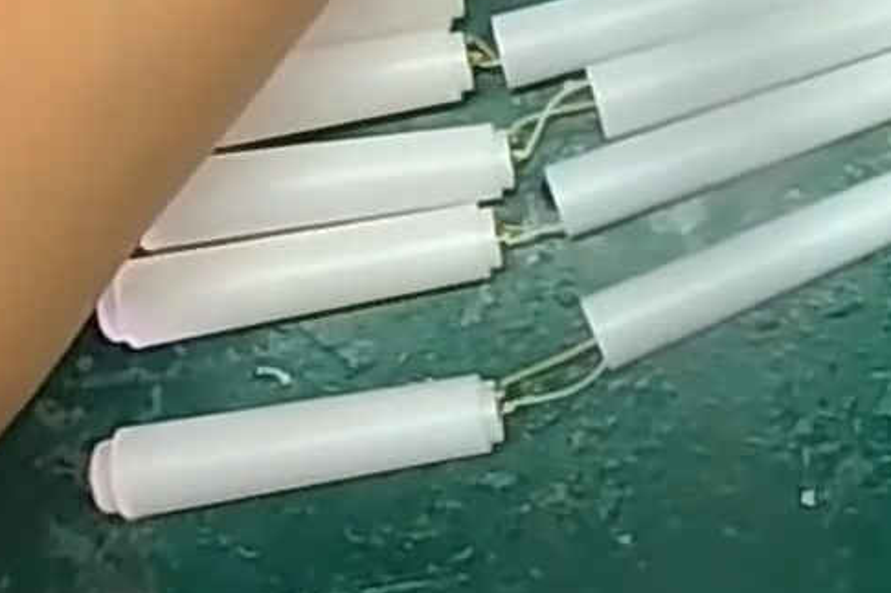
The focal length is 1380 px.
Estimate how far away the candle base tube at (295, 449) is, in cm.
30.8
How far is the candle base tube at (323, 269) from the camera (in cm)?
31.2
